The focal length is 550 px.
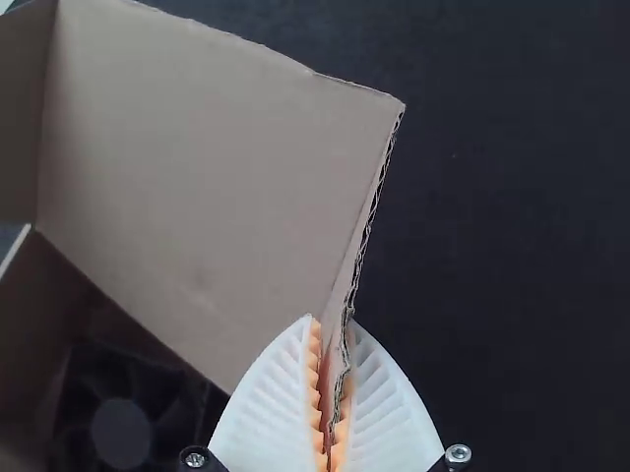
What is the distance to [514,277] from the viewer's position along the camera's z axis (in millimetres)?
297

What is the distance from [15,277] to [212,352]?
13.0cm

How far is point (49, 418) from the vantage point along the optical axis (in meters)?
0.302

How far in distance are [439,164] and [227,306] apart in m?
0.190

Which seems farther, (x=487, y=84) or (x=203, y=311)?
(x=487, y=84)

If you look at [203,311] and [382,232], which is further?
[382,232]

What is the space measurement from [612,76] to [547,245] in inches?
6.35

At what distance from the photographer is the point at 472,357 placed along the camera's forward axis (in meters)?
0.285

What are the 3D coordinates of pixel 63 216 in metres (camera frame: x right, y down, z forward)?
(-0.119, -0.014, 0.223)

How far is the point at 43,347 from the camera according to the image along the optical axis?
292 mm

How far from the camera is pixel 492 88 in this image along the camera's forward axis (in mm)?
348

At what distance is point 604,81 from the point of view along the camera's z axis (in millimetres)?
337

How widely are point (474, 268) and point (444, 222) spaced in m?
0.034

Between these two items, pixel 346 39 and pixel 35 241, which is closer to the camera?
pixel 35 241

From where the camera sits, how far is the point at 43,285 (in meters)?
0.272

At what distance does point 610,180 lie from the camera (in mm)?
308

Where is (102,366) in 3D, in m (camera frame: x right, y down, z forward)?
(-0.135, 0.073, 0.302)

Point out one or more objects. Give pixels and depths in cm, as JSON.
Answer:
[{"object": "fan", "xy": [119, 428], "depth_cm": 28.3}]
